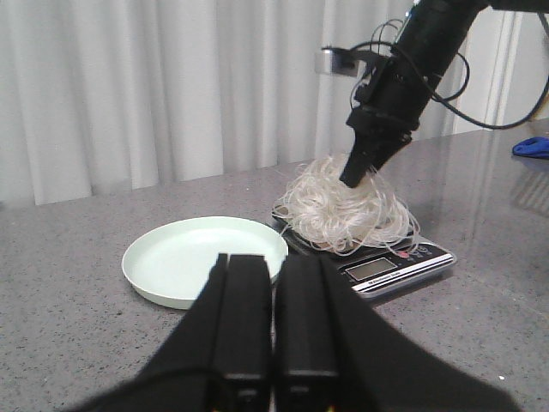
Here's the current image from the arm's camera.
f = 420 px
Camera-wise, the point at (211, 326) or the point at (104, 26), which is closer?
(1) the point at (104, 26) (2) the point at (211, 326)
(2) the point at (211, 326)

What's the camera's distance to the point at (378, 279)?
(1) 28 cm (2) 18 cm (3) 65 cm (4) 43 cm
(4) 43 cm

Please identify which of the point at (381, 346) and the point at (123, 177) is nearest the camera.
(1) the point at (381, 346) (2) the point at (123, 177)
(1) the point at (381, 346)

